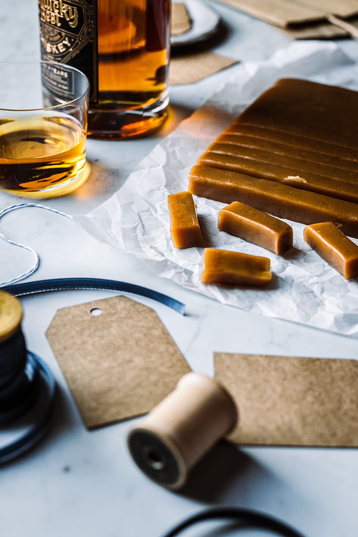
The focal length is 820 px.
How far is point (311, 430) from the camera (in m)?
0.322
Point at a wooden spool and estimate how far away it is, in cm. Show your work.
Position in the image: (182, 429)
Edge pixels: (144, 471), (221, 386)
Size in pixels = √((221 - 144)² + (471 - 386)²) = 115 px
Actual size ≈ 4.1 cm
Depth = focal length · actual size / size in pixels = 820 · 4.1 / 115 = 29.2 cm
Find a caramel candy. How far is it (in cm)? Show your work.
Position in the image: (256, 227)
Edge pixels: (219, 212), (292, 242)
Size in pixels = √((292 - 219)² + (242 - 212)²) = 79 px
Actual size ≈ 4.0 cm
Depth = focal length · actual size / size in pixels = 820 · 4.0 / 79 = 41.5 cm
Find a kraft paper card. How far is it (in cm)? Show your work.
Position in the image: (115, 359)
Edge pixels: (56, 313), (164, 396)
Size in pixels = √((164 - 56)² + (396 - 313)²) = 136 px
Actual size ≈ 5.8 cm
Depth = focal length · actual size / size in pixels = 820 · 5.8 / 136 = 35.0 cm
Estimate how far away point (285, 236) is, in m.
0.404
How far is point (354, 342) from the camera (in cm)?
36.3
